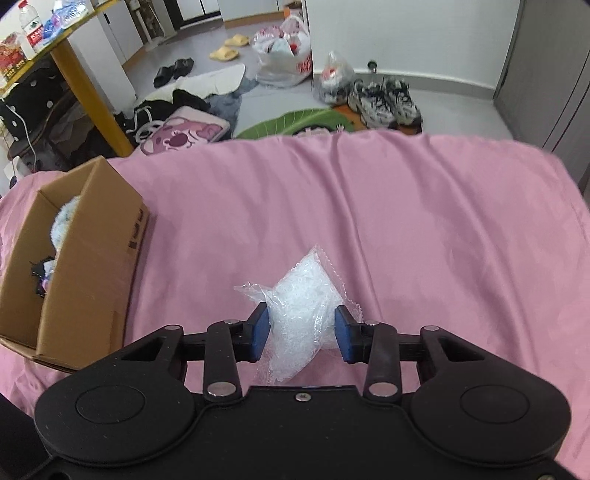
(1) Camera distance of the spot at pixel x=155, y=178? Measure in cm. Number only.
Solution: 29.7
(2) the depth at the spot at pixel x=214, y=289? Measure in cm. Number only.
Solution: 22.6
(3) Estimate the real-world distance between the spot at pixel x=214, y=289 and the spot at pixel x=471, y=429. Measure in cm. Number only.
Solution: 21.8
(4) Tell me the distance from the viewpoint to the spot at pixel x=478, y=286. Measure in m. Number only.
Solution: 0.186
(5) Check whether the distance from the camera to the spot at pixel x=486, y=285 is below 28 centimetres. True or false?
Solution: true
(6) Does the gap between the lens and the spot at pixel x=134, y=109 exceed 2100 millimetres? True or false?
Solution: false
